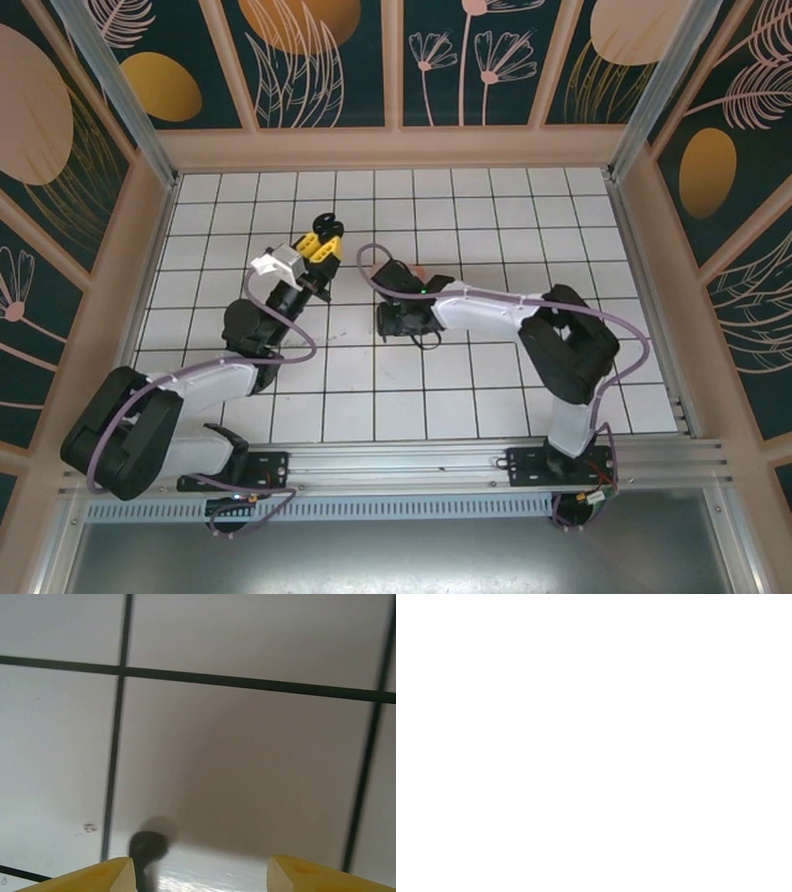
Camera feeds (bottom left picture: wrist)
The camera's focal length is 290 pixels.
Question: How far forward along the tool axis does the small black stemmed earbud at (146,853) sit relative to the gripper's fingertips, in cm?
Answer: 2.4cm

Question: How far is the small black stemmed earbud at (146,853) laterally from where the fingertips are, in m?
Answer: left: 0.022m

